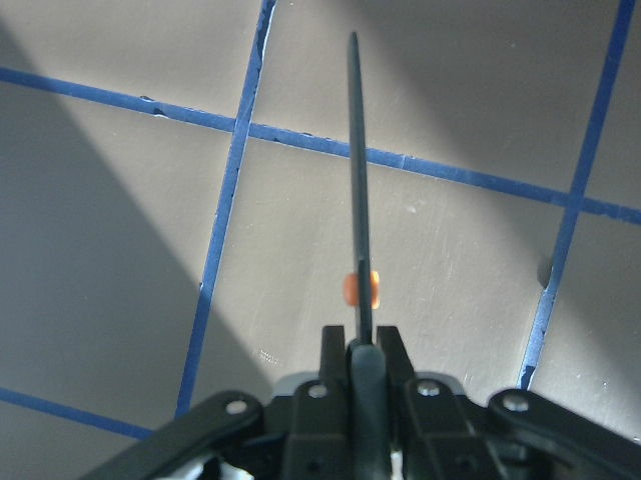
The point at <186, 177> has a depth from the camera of 33.9 centimeters.
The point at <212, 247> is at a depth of 34.0 centimeters.
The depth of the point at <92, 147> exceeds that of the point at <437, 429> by 25.0 centimeters.
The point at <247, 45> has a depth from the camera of 33.0 centimeters.
